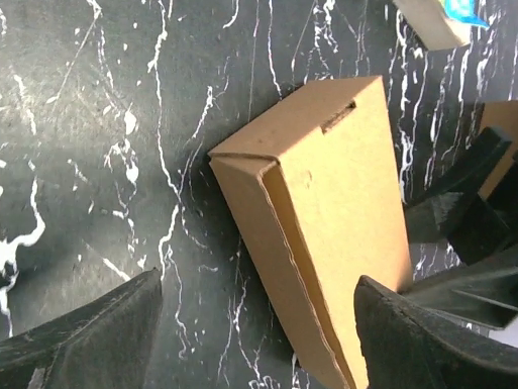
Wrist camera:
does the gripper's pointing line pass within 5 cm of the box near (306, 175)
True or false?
true
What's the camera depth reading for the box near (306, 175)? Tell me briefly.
The depth is 18.1 cm.
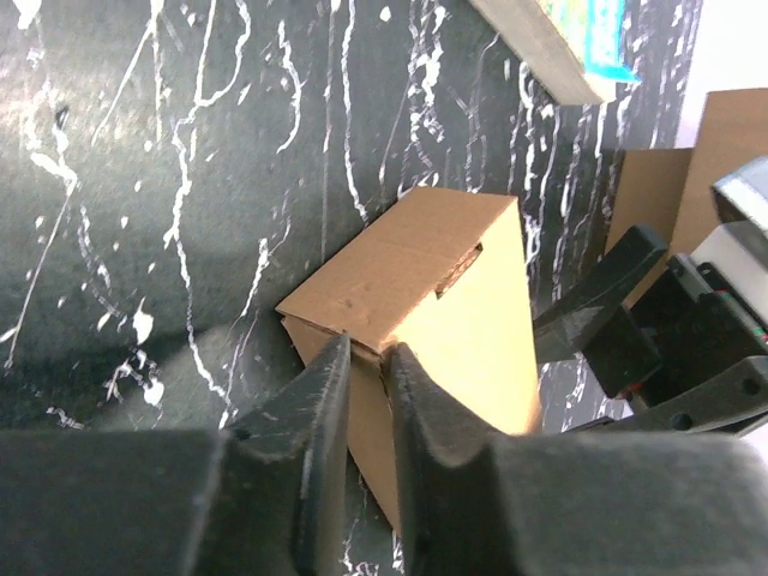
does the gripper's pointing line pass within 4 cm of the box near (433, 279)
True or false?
true
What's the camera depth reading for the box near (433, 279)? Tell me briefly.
The depth is 15.9 cm.
